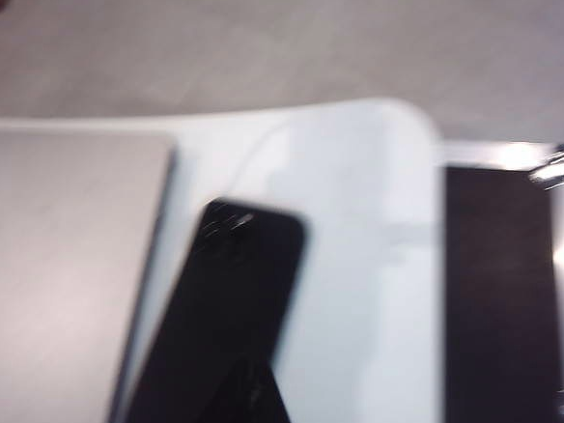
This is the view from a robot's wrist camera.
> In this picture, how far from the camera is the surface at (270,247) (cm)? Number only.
30
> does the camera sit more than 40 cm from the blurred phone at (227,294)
No
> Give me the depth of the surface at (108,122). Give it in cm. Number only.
37
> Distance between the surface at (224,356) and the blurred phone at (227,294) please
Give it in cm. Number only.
4
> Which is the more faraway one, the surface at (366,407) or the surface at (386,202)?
surface at (386,202)
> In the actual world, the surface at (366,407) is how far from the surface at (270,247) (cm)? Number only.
12
